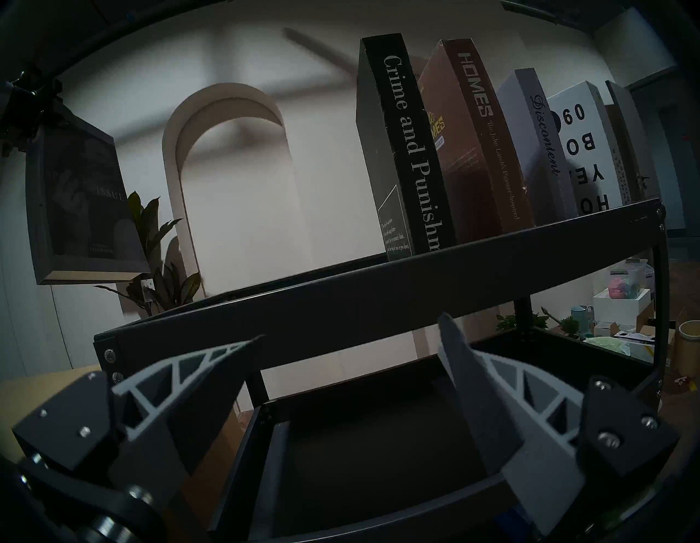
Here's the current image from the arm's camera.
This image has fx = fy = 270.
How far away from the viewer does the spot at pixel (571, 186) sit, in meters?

0.264m

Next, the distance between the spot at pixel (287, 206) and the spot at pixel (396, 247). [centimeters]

161.9cm

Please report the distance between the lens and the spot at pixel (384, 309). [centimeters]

21.1cm

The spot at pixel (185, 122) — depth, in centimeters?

169.4cm

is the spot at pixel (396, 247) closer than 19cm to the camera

no

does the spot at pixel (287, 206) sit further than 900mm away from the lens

yes

